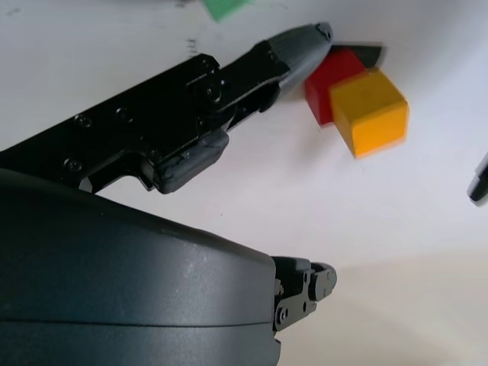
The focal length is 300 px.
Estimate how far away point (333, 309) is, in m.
0.64
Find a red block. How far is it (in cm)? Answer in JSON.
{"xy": [341, 64], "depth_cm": 28.1}
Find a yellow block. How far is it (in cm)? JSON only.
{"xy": [370, 108], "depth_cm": 23.9}
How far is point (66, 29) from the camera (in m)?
0.23
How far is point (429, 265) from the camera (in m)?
0.70
